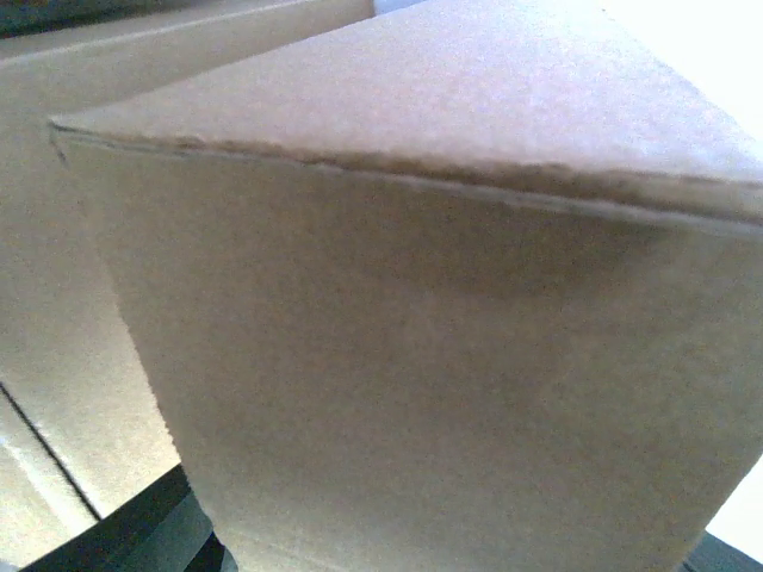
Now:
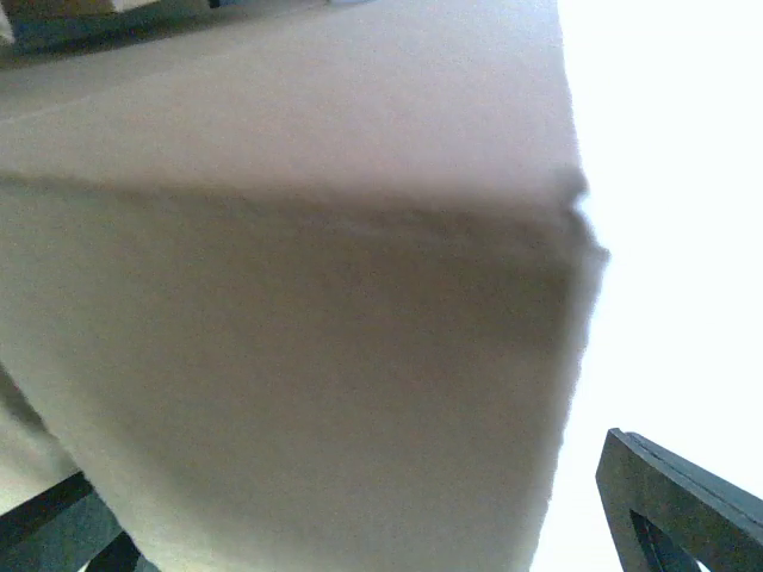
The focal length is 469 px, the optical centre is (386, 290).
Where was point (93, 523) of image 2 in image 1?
on the gripper
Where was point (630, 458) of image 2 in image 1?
on the gripper
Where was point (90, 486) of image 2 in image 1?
on the gripper
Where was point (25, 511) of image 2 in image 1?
on the gripper
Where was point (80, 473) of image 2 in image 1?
on the gripper
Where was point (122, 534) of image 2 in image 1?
on the gripper
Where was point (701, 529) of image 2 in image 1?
on the gripper
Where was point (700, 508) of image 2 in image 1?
on the gripper
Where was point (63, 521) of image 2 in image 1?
on the gripper
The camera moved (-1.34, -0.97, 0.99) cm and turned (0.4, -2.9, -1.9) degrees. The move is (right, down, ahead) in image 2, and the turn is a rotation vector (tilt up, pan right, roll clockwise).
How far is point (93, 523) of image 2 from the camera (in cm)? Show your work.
In image 1: it moves with the camera, so can't triangulate
Estimated depth ≈ 7.5 cm
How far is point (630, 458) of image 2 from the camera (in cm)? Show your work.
In image 1: it moves with the camera, so can't triangulate
Estimated depth ≈ 8.8 cm
